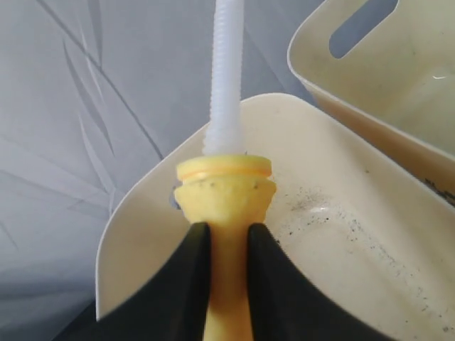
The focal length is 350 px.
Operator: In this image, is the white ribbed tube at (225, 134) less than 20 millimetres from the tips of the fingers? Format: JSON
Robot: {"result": false}
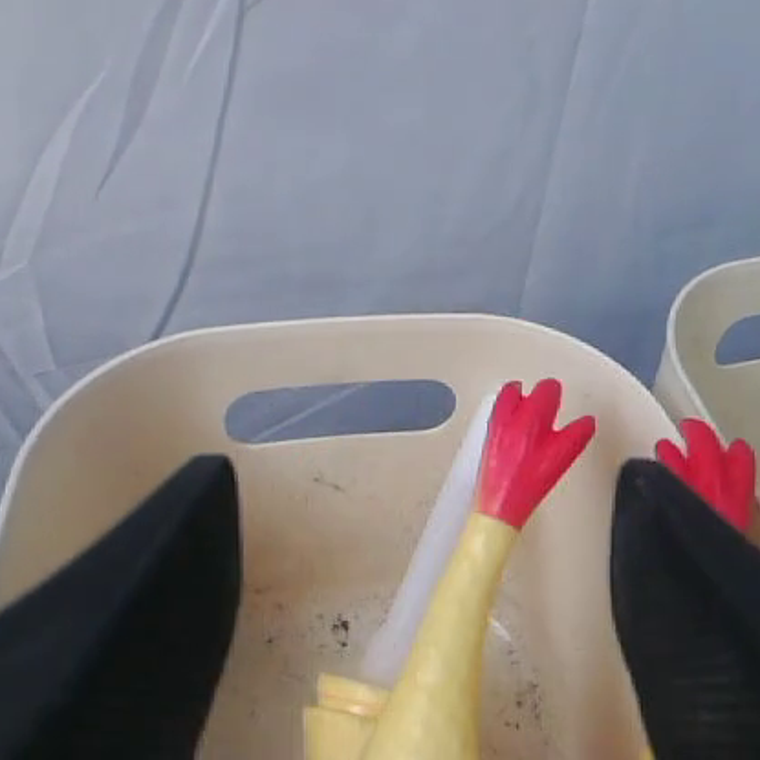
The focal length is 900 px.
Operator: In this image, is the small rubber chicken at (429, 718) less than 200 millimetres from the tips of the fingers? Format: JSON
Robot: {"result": true}
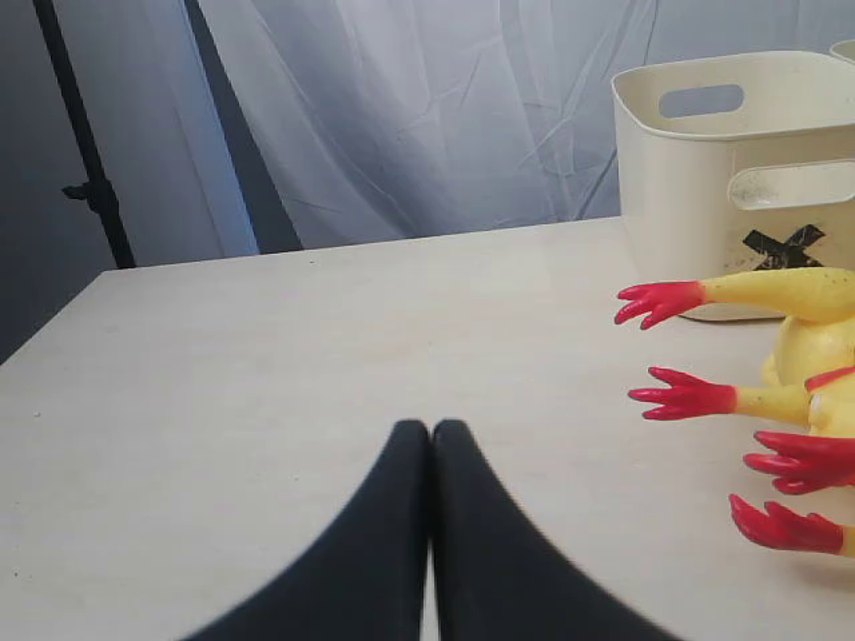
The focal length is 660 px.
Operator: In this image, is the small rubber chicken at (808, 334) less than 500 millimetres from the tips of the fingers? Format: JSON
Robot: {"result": true}
